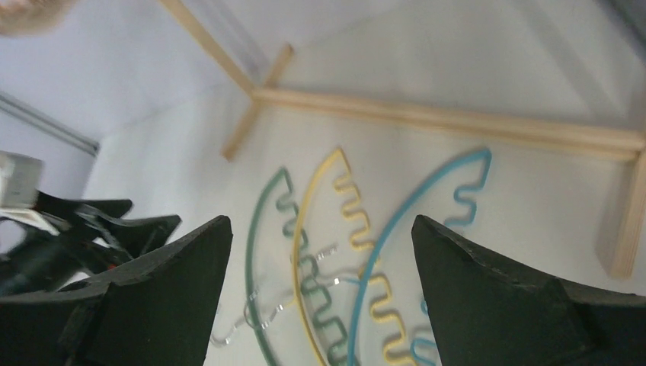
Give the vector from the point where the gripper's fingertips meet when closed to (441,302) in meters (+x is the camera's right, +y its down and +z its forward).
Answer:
(0.042, 0.024, -0.036)

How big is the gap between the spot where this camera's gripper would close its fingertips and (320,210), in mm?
352

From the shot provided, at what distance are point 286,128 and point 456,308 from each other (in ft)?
1.772

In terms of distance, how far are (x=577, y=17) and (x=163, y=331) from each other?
1.994ft

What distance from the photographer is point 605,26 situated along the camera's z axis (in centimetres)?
43.4

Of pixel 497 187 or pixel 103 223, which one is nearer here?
pixel 103 223

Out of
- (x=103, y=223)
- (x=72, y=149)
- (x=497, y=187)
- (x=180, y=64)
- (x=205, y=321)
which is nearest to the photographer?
(x=205, y=321)

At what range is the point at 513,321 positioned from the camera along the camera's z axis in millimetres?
71

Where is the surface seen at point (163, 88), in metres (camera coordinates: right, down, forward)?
(-0.386, -0.226, 0.776)

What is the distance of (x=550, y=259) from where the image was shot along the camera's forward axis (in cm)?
35.0

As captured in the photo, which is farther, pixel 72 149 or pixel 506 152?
pixel 72 149

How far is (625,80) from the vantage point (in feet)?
1.296

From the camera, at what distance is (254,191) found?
1.887ft

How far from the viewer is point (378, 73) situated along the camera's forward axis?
57.0cm

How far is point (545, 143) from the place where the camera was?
1.300 feet

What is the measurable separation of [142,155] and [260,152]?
1.168 ft

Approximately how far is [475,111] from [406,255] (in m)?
0.225

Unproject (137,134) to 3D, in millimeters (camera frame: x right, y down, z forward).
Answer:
(-480, -124, 832)

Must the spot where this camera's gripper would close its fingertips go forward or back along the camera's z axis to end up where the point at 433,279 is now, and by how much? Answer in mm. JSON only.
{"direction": "back", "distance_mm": 29}

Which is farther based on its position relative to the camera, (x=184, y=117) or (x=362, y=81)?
(x=184, y=117)

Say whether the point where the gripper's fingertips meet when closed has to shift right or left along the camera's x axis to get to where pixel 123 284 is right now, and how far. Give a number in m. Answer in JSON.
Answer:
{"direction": "left", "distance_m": 0.044}

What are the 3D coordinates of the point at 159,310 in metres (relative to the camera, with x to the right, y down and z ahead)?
(-0.043, 0.033, 0.084)

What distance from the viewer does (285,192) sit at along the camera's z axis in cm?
54.5

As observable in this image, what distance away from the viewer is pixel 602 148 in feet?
1.195

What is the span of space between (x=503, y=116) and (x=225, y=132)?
1.678ft

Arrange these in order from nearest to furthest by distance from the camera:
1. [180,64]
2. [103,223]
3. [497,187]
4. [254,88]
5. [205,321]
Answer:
1. [205,321]
2. [103,223]
3. [497,187]
4. [254,88]
5. [180,64]

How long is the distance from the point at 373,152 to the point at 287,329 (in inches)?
11.04
